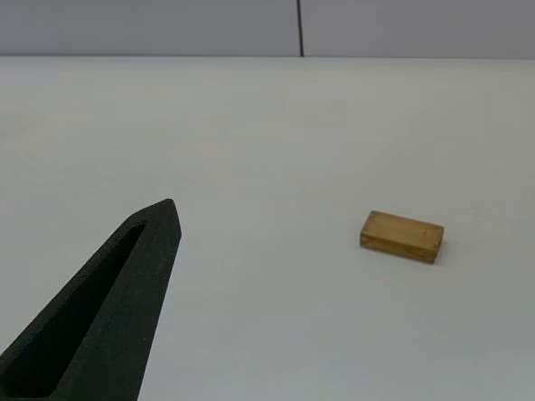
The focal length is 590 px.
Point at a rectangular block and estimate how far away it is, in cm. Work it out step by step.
Pixel: (397, 235)
Edges: (363, 227), (440, 245)
Apparent span = √((440 − 363)² + (245 − 227)²) = 79 px
Actual span ≈ 5.8 cm
Distance = focal length × actual span ÷ apparent span = 590 × 5.8 ÷ 79 = 43.3 cm
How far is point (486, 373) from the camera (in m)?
0.352
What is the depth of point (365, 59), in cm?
69.2
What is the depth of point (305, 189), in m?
0.498
